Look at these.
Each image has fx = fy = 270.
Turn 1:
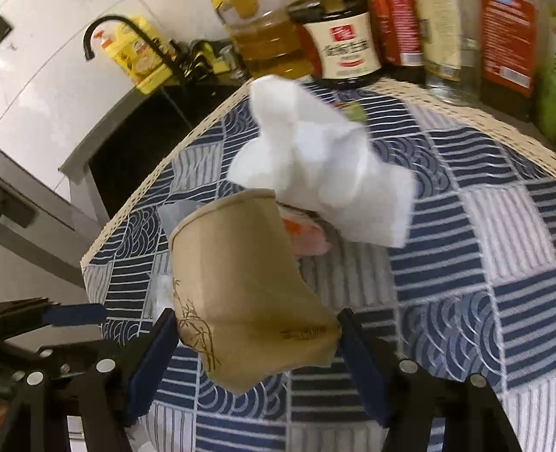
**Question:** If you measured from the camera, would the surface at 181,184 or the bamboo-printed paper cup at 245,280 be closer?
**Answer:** the bamboo-printed paper cup at 245,280

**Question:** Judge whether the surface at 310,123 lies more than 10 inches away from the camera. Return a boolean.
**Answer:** false

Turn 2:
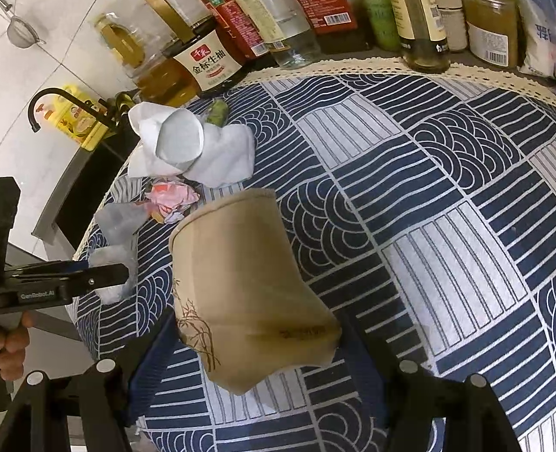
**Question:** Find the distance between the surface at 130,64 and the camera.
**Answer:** 12.9 inches

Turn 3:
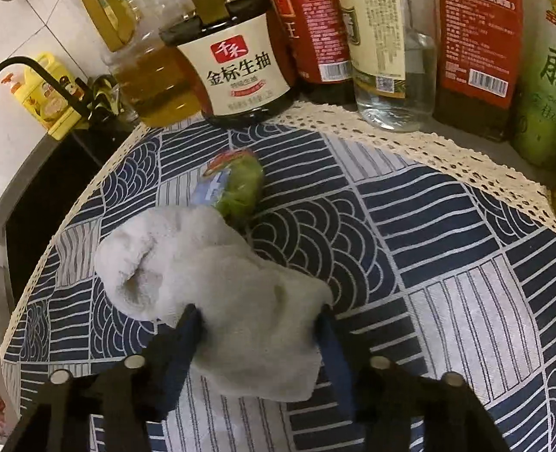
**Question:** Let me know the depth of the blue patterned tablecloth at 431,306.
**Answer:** 4.5 inches

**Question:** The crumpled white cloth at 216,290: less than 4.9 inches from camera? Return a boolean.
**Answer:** true

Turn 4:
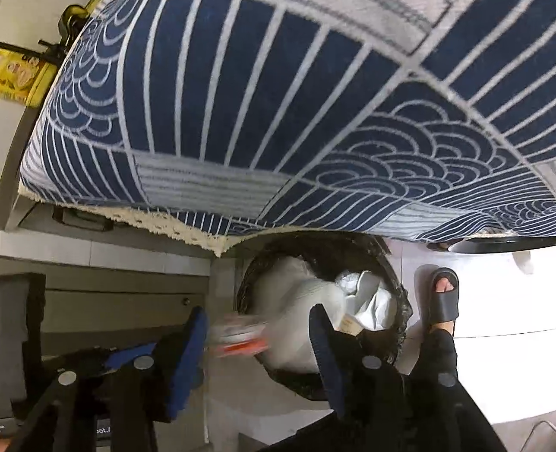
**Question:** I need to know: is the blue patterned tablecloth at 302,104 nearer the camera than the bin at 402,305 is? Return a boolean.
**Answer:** true

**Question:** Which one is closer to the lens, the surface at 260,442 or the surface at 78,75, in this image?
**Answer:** the surface at 78,75

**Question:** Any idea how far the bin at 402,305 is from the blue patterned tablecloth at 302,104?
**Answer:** 12.3 inches

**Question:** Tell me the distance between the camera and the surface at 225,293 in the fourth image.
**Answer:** 41.1 inches

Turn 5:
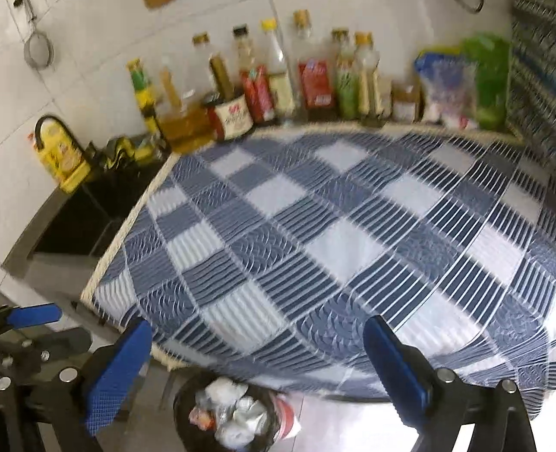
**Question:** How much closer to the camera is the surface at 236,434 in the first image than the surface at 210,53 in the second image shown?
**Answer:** 6.6 inches

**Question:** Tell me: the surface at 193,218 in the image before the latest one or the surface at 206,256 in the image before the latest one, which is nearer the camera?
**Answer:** the surface at 193,218 in the image before the latest one

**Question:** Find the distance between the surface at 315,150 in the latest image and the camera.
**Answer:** 18.7 inches

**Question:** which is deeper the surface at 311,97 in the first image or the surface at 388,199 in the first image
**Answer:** the surface at 388,199 in the first image

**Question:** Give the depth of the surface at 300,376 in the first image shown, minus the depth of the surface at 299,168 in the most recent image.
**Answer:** -11.5 inches

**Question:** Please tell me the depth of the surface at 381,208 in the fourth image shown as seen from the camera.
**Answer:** 5.8 inches

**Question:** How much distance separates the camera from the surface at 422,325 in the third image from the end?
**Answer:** 4.3 inches

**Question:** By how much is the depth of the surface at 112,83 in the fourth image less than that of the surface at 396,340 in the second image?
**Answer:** 2.3 inches

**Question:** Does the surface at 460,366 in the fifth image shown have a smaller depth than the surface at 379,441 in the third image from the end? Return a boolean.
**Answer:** false

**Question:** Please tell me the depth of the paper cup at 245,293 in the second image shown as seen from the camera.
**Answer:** 3.7 inches

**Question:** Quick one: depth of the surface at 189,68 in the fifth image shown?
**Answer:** 19.0 inches

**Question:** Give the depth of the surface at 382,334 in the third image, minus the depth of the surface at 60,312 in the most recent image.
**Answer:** -2.7 inches

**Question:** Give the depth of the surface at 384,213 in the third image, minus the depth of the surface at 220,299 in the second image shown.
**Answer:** 2.1 inches

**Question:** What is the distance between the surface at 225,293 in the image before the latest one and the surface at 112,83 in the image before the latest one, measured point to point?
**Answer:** 41.0 inches

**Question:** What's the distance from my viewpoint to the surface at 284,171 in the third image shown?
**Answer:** 7.3 inches

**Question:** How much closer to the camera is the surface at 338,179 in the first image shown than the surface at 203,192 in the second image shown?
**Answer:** 4.7 inches

